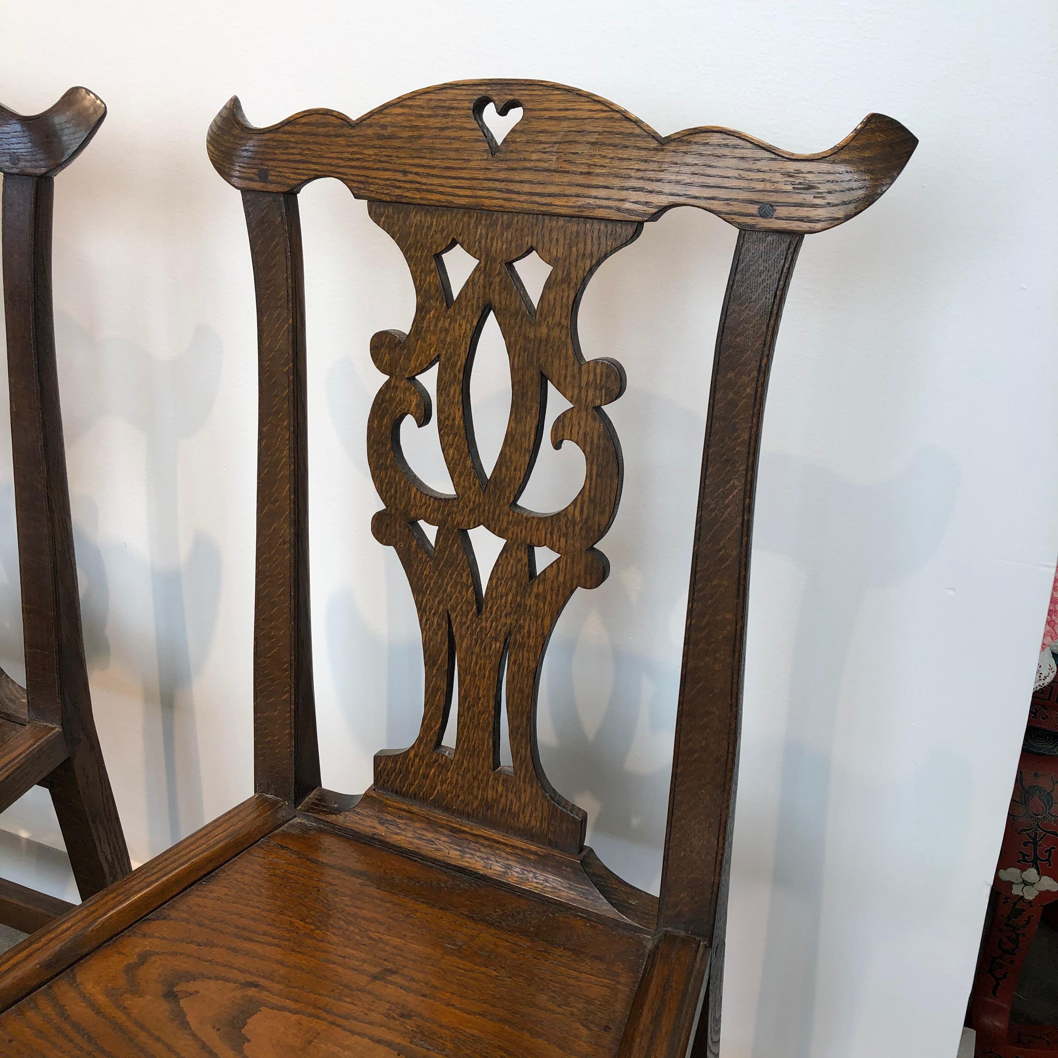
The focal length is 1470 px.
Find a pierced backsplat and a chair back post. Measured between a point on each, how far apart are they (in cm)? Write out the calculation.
Pierced backsplat: pixel (489, 498), depth ~ 110.4 cm
Chair back post: pixel (280, 509), depth ~ 118.0 cm
Gap in the image plane ~ 16.9 cm
Depth gap = 118.0 - 110.4 = 7.6 cm
Distance = sqrt(gap in the image plane**2 + depth gap**2) = sqrt(16.9**2 + 7.6**2) = 18.5 cm
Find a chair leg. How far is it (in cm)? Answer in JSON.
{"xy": [88, 817], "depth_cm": 140.4}
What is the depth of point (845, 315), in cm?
117.8
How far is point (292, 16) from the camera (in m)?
1.297
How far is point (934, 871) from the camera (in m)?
1.273
